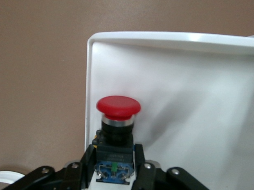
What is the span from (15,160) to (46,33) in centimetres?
28.1

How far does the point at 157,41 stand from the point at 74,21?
0.218m

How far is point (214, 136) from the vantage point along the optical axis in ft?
0.509

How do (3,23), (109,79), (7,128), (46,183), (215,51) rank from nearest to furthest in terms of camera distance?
(46,183) < (215,51) < (109,79) < (3,23) < (7,128)

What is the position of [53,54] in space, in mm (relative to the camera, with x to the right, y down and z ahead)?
(-136, -74, 289)

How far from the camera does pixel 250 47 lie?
100 millimetres

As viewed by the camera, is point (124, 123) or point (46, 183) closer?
point (46, 183)

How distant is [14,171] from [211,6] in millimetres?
518

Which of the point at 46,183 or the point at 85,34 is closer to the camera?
the point at 46,183

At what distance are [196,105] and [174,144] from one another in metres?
0.048

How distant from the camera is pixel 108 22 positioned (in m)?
0.275

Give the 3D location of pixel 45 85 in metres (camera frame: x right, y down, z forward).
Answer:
(-0.158, -0.019, 0.303)

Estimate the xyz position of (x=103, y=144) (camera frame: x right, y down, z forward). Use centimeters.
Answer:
(-2.1, 4.4, 13.9)

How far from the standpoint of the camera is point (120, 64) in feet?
0.472

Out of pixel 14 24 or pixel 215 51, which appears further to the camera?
pixel 14 24

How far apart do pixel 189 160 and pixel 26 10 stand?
1.113 ft

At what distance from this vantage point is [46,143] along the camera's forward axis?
0.333 m

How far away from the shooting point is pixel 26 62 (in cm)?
29.3

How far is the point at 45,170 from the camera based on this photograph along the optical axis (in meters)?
0.109

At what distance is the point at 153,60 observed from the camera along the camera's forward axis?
0.139 m

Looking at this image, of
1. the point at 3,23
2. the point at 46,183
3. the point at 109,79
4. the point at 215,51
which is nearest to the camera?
the point at 46,183

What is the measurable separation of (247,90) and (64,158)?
347 millimetres

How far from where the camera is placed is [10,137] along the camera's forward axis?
0.331 m
